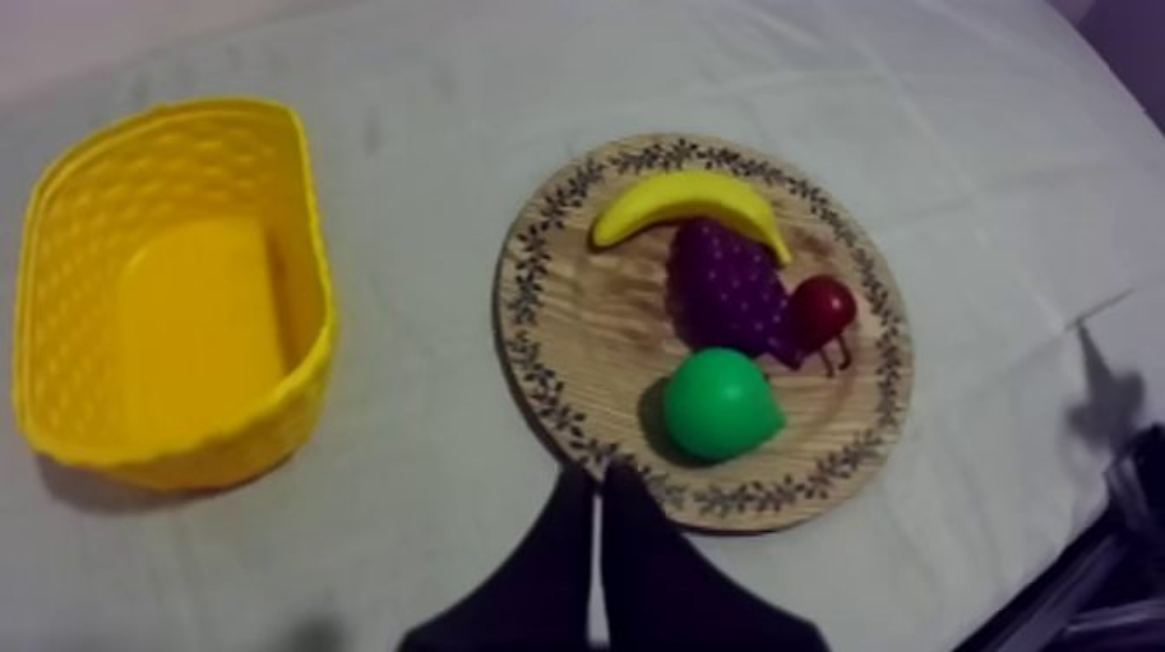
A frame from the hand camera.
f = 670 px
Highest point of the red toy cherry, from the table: 4.8cm
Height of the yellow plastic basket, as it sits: 11.5cm
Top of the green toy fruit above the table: 6.2cm
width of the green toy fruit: 6.7cm
